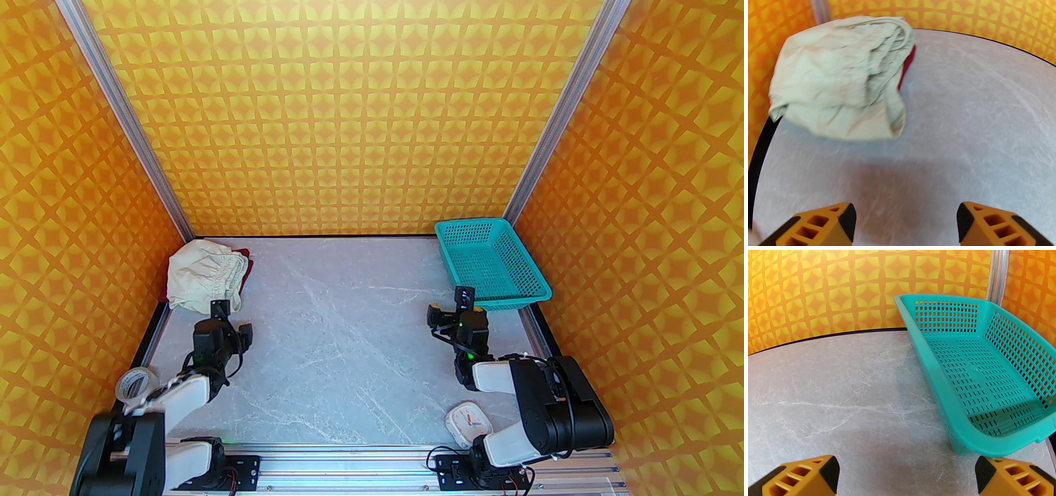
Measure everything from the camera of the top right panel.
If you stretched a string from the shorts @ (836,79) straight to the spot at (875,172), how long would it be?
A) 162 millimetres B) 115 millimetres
B
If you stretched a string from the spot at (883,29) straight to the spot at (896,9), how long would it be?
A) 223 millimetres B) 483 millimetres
A
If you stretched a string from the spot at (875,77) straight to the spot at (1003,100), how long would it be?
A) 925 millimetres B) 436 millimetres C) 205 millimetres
C
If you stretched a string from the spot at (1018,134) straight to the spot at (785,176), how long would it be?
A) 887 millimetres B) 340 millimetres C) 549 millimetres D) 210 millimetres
B
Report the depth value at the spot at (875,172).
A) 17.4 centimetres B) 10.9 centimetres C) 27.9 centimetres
A
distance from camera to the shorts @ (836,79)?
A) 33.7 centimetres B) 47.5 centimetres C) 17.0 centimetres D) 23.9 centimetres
C
